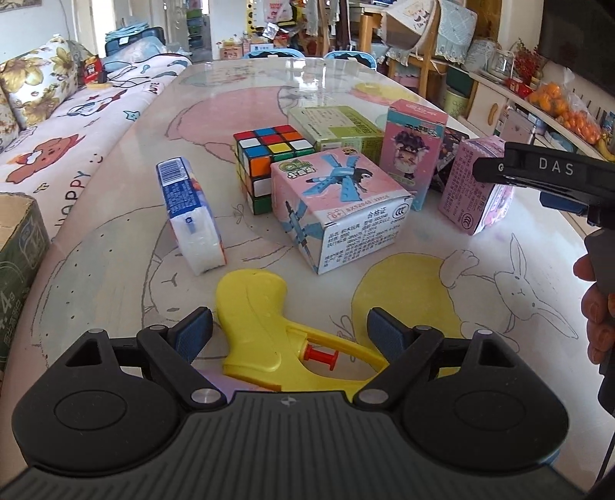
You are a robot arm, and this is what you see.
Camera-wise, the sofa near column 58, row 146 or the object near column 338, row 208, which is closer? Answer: The object near column 338, row 208 sits closer.
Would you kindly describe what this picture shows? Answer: It shows a black gripper above a tabletop holding several small boxes, a puzzle cube and a plastic object with a handle, with a living space in the background.
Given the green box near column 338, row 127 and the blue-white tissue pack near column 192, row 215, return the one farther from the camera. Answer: The green box.
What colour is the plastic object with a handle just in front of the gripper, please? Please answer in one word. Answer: Yellow
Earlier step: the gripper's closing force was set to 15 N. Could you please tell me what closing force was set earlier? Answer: 15 N
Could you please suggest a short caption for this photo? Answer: A gripper reaches over a table scattered with small boxes and a puzzle cube.
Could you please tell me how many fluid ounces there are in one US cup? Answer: There are 8 US fluid ounces in one US cup.
